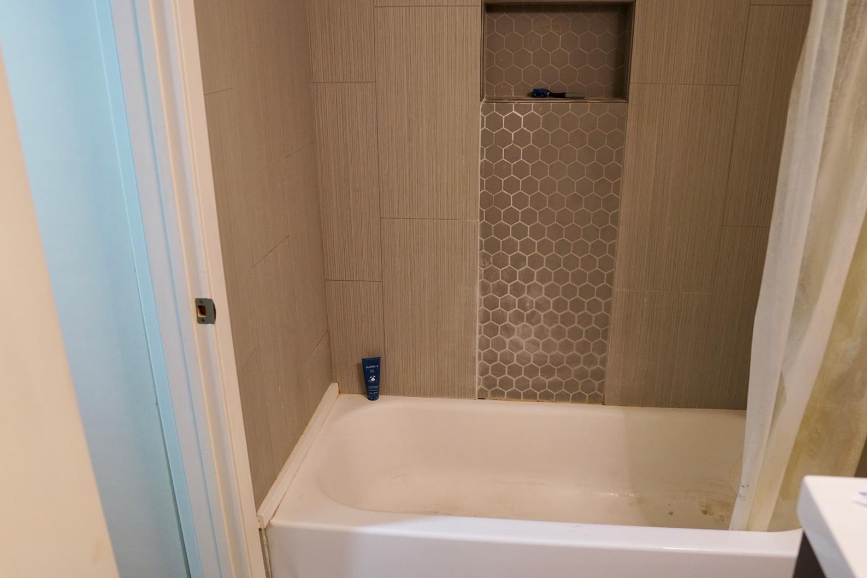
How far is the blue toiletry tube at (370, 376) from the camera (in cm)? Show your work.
Edges: (371, 357), (371, 401)
Physical span ≈ 15.0 cm
Apparent span = 401 - 357 = 44 px
Focal length ≈ 750 px
Distance = focal length · physical span / apparent span = 750 · 15.0 / 44 = 255.7 cm
